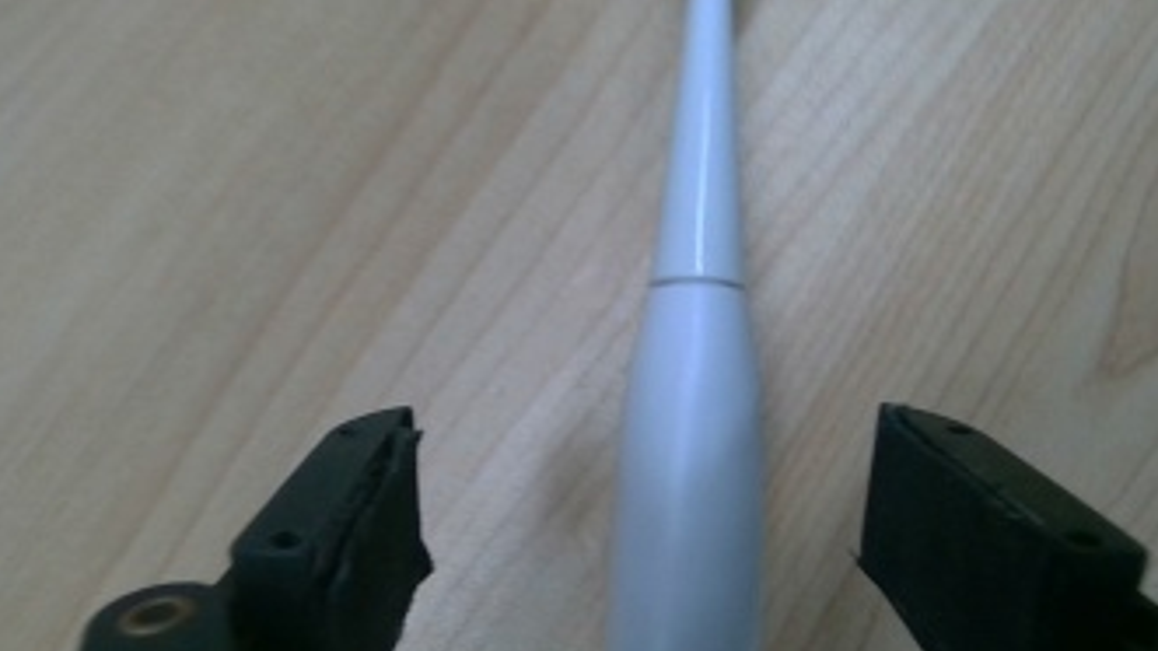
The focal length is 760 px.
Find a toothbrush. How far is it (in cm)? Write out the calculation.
Position in the image: (690, 491)
Edge pixels: (626, 414), (756, 421)
Size in pixels = sqrt((756 - 626)**2 + (421 - 414)**2) = 130 px
Actual size ~ 2.1 cm
Distance from the camera = focal length * actual size / size in pixels = 760 * 2.1 / 130 = 12.3 cm
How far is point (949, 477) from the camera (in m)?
0.081
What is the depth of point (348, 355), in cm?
15.2
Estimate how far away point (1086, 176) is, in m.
0.125
